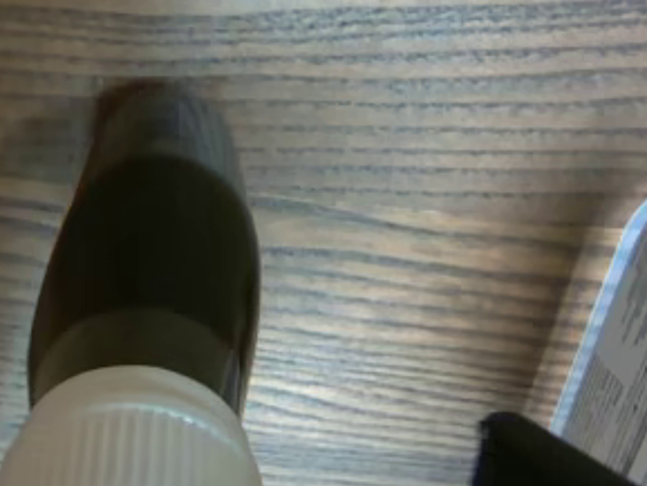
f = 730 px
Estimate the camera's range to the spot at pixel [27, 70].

14.8 centimeters

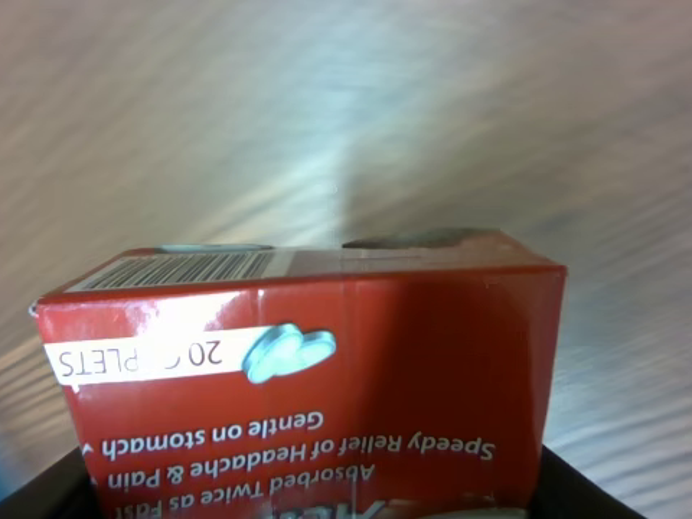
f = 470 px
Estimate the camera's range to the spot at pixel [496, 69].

17.8 centimeters

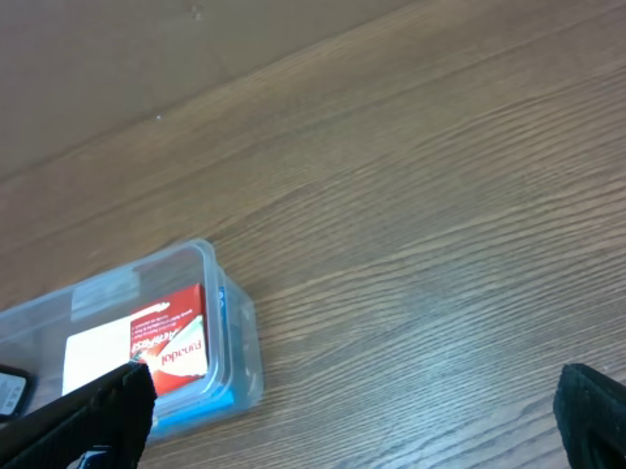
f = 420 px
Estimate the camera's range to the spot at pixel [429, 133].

46.7 centimeters

